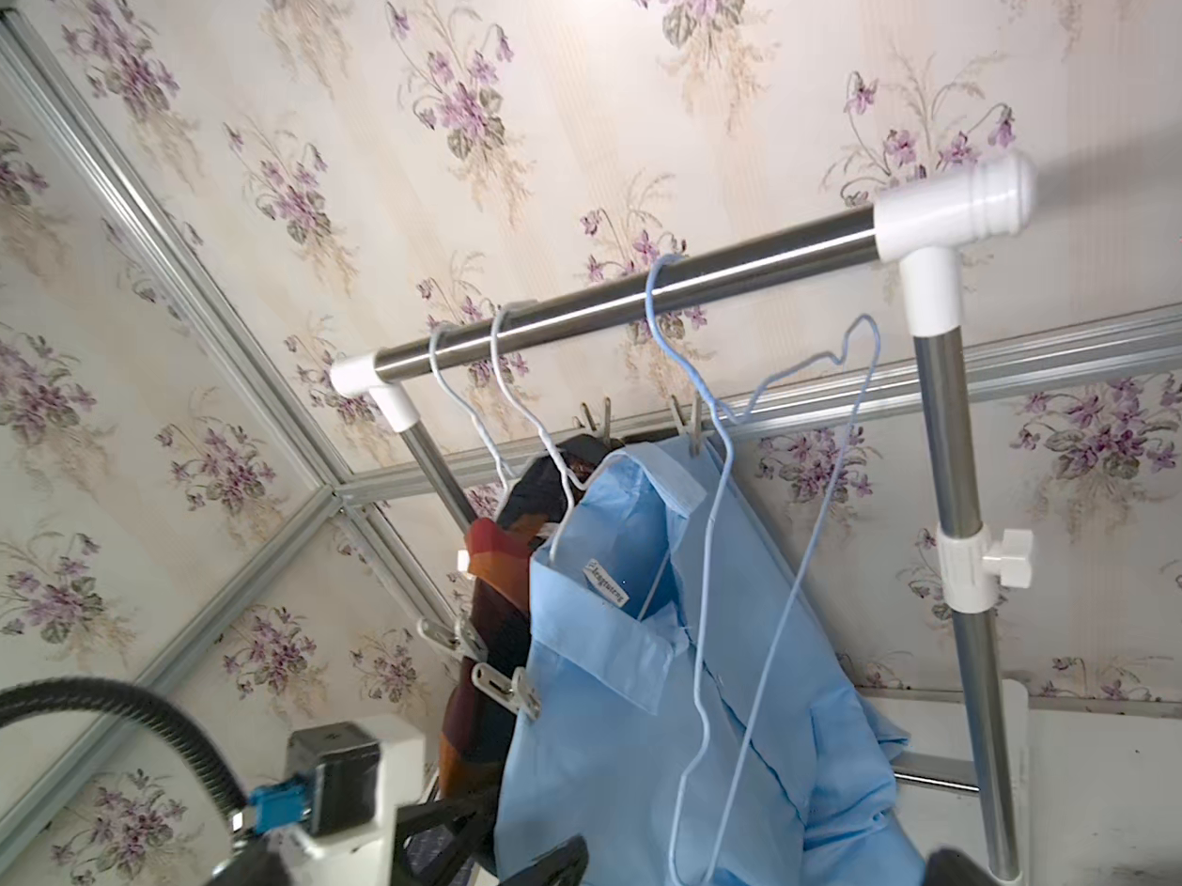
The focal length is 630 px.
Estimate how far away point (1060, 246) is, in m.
0.47
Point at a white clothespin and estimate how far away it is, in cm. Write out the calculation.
Pixel: (508, 694)
Opposite edges: (473, 667), (538, 699)
Apparent size = √((538 − 473)² + (699 − 667)²) = 72 px
True size ≈ 4.3 cm
Depth = focal length × true size / apparent size = 630 × 4.3 / 72 = 37.6 cm
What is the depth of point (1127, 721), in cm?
62.7
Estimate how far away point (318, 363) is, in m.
0.80
